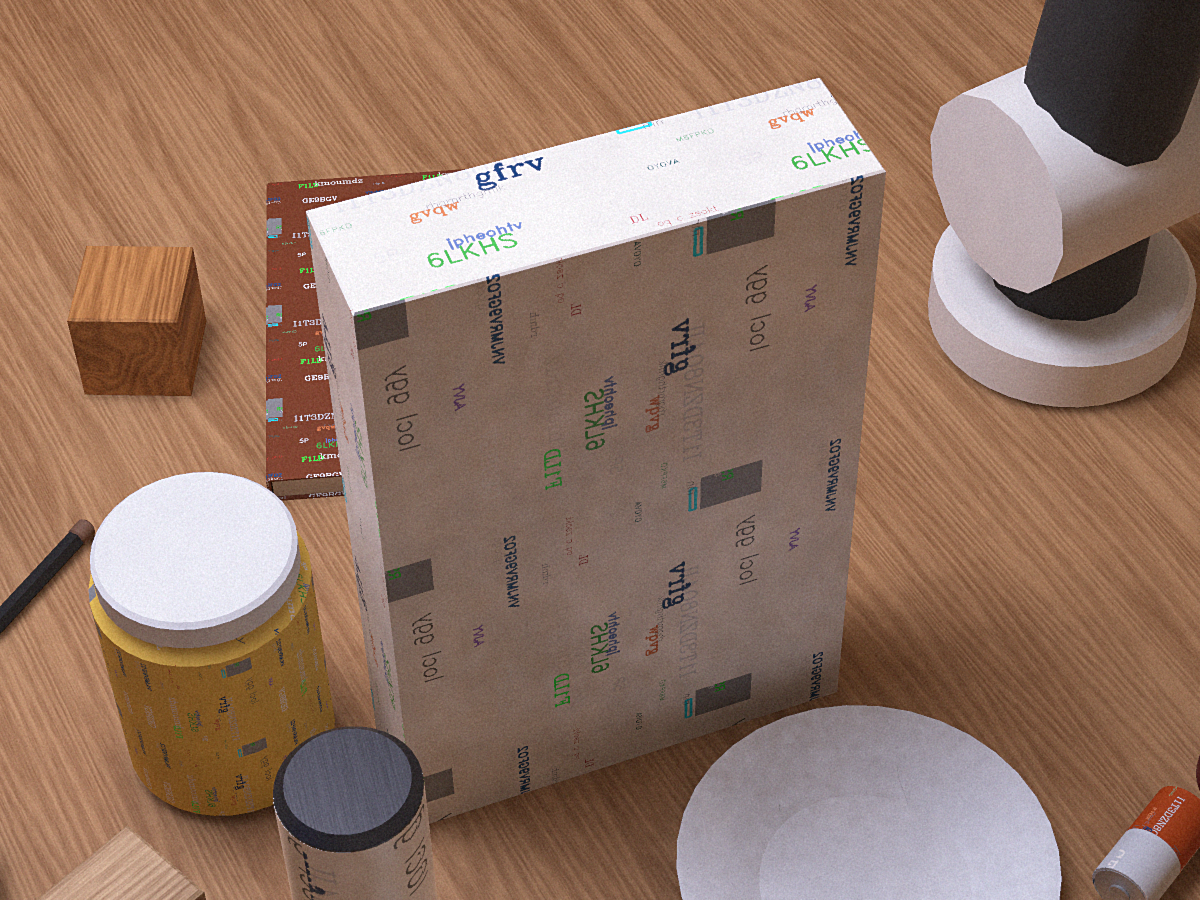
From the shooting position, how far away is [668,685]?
1004 mm

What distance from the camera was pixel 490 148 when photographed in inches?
51.11

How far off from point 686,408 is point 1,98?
0.594 meters

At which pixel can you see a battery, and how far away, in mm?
(1152, 848), 969 mm

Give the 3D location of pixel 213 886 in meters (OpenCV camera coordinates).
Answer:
(-0.155, 0.175, 0.993)

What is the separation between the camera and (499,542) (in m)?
0.901

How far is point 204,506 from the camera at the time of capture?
3.162 ft

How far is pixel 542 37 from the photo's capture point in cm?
136.1

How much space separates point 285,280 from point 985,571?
1.217 feet

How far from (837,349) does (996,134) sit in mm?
236

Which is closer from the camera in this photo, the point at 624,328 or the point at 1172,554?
the point at 624,328

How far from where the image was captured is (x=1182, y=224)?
1.251m

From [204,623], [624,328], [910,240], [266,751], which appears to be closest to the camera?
[624,328]

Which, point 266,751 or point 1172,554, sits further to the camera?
point 1172,554

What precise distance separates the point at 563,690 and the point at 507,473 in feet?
0.449

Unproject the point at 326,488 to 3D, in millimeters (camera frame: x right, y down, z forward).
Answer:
(-125, 18, 1133)

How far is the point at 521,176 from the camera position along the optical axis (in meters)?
0.838

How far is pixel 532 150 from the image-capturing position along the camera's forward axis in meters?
1.297

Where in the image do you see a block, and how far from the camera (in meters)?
(137, 320), 1.142 meters
